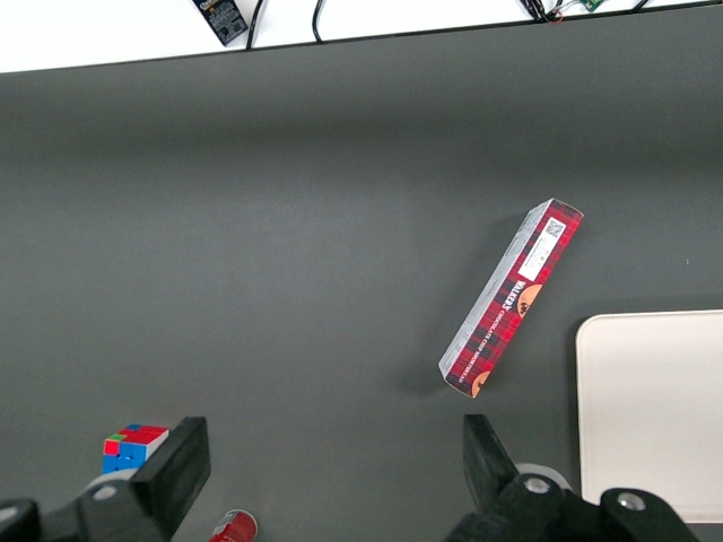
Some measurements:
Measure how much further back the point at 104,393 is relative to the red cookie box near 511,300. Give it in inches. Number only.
4.9
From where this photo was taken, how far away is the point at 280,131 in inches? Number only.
23.2
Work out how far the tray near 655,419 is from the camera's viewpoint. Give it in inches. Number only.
21.7
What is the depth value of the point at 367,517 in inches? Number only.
22.9
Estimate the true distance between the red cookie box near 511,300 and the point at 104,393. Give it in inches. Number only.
21.9
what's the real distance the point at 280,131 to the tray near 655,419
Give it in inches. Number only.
24.2
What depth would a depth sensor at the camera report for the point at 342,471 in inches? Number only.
23.0
